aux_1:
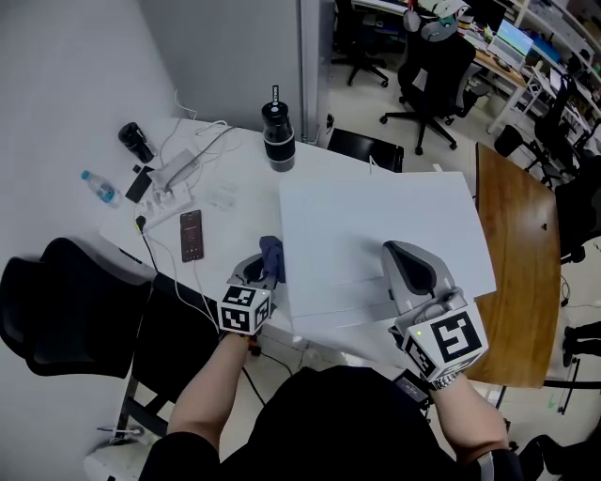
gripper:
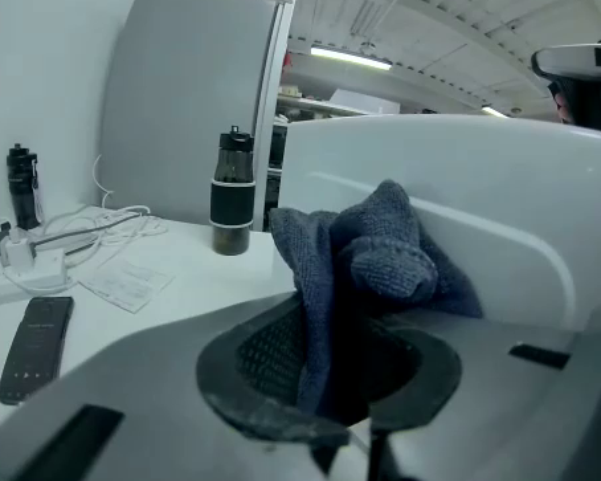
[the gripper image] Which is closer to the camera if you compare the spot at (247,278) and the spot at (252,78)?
Of the spot at (247,278) and the spot at (252,78), the shallower in depth is the spot at (247,278).
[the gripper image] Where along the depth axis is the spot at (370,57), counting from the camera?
The depth of the spot at (370,57) is 1838 mm.
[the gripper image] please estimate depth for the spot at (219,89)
The scene depth at the spot at (219,89) is 457 mm.
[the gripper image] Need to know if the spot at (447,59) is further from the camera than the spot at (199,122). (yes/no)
Yes.
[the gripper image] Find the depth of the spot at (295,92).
The distance from the camera to the spot at (295,92) comes out to 2454 mm.
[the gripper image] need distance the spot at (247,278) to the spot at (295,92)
The spot at (247,278) and the spot at (295,92) sit about 3071 mm from each other.
